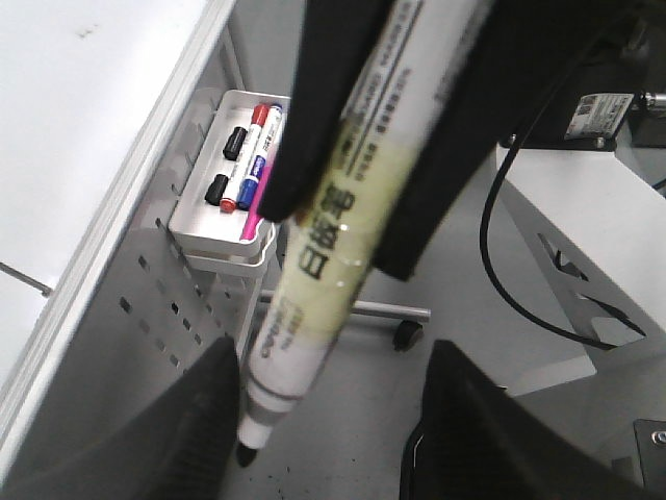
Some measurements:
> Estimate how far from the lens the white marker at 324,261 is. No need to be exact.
97 mm
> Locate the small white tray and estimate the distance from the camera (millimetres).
213,221, 512 mm
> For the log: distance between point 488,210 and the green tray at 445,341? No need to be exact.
This photo doesn't show any green tray.
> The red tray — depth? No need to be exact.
This photo doesn't show any red tray.
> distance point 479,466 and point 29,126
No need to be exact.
305 mm
